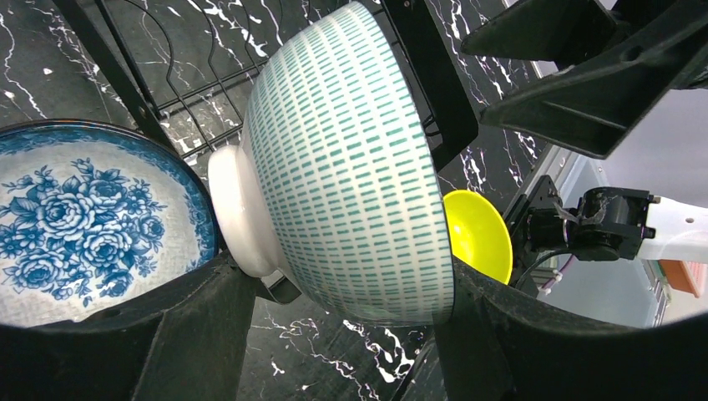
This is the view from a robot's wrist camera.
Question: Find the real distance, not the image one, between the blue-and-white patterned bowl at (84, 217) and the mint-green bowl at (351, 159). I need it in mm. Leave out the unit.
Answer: 192

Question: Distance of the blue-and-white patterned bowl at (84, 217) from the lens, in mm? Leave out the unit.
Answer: 203

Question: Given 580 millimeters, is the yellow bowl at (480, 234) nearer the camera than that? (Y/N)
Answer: Y

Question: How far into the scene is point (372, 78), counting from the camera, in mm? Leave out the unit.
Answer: 86

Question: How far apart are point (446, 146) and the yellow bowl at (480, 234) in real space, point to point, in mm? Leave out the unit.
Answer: 109

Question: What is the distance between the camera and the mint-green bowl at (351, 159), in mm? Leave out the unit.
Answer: 84

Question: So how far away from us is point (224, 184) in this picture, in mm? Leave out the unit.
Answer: 106

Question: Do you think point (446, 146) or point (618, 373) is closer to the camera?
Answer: point (618, 373)

